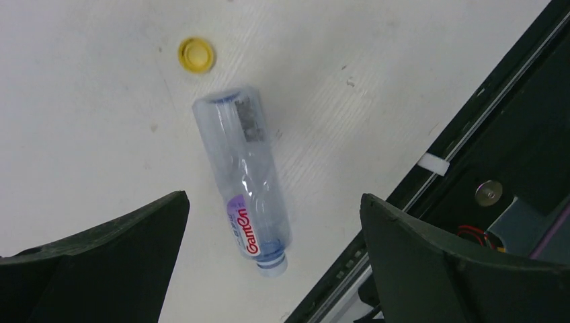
The sideways correction needed to align the end effector with the small yellow cap located at x=196, y=56 is three inches left.
To line up with the bottle located at x=228, y=114, the gripper must shift left.
From the fingertips, the distance to the white cap located at x=271, y=268 comes to seven inches.
